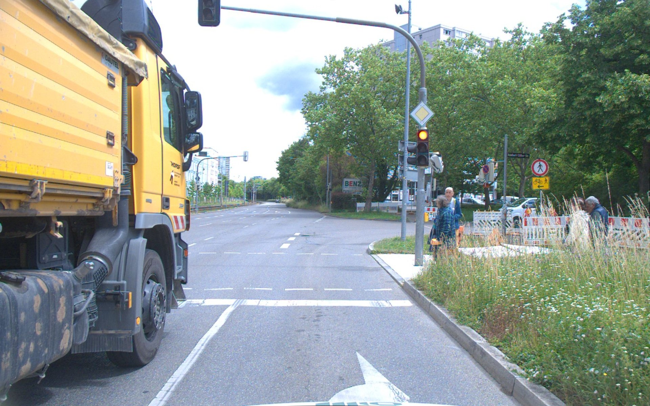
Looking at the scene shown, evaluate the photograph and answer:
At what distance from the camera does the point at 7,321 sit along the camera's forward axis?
269 centimetres

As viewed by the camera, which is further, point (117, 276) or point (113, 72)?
point (117, 276)

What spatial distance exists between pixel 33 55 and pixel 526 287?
5.38 metres

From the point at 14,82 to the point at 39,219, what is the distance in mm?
801

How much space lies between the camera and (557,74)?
20.4 metres

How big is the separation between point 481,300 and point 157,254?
373 centimetres

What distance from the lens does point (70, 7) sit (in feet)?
9.96

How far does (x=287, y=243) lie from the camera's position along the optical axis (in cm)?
1901

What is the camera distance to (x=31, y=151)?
2691 millimetres

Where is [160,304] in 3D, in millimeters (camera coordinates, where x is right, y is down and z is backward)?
(-1591, 937, -5128)

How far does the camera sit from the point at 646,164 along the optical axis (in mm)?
20337

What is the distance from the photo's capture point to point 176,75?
5.51 metres

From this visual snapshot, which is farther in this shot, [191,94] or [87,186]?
[191,94]

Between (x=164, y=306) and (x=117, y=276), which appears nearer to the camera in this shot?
(x=117, y=276)

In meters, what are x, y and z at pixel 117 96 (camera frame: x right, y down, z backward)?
(-1.51, -0.70, -3.88)

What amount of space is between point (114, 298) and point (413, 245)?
13497 mm

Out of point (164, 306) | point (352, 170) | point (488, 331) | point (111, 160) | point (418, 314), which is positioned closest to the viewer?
point (111, 160)

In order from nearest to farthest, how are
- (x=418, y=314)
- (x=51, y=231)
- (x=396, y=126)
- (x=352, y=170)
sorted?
(x=51, y=231)
(x=418, y=314)
(x=396, y=126)
(x=352, y=170)

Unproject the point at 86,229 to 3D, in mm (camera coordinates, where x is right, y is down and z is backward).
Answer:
(-2101, 245, -4702)

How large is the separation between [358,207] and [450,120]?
12.3 metres

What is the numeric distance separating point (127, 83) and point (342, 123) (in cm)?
4413

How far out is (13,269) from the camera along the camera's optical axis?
11.7 feet

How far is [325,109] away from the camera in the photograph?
170 feet
